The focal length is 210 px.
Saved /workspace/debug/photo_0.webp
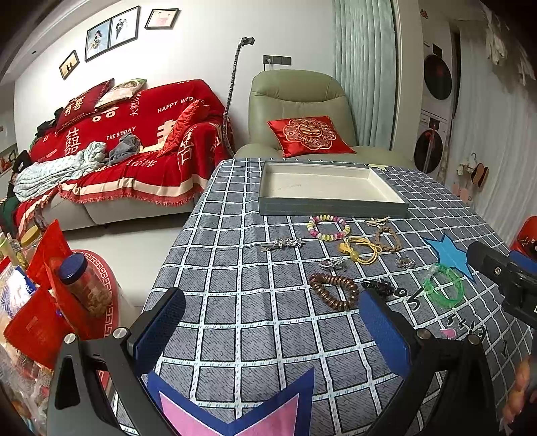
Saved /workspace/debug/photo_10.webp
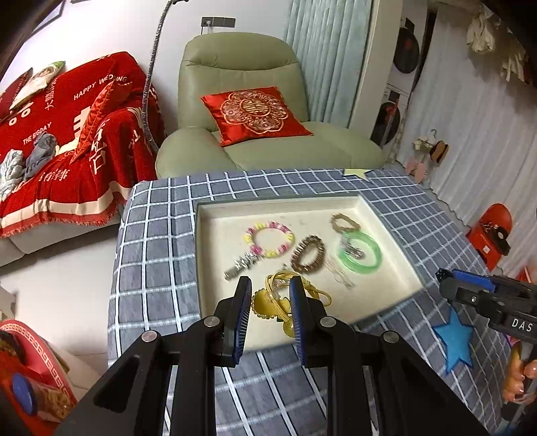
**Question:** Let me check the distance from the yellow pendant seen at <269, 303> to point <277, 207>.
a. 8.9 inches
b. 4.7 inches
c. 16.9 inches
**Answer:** a. 8.9 inches

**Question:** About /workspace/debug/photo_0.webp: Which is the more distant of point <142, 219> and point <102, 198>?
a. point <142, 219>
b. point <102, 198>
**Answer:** a. point <142, 219>

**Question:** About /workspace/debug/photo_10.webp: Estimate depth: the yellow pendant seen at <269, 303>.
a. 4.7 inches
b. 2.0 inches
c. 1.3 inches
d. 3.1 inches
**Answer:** a. 4.7 inches

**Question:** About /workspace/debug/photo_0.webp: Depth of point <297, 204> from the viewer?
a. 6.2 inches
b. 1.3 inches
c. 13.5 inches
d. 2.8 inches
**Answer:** c. 13.5 inches

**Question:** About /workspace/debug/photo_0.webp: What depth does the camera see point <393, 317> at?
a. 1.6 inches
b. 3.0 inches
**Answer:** b. 3.0 inches

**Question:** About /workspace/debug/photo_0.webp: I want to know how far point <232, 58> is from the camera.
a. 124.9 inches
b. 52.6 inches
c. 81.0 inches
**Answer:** b. 52.6 inches

